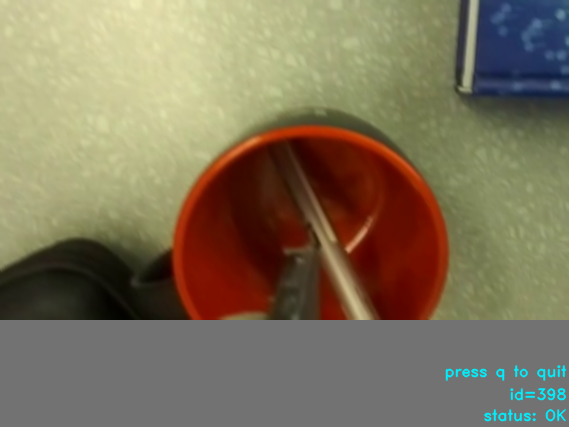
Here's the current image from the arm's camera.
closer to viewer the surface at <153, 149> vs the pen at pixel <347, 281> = pen at pixel <347, 281>
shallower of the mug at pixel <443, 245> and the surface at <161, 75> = mug at pixel <443, 245>
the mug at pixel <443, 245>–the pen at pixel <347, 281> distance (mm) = 40
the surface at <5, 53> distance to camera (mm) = 276
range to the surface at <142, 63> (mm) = 273
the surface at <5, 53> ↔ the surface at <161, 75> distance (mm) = 63
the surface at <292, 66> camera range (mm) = 269
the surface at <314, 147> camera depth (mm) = 266
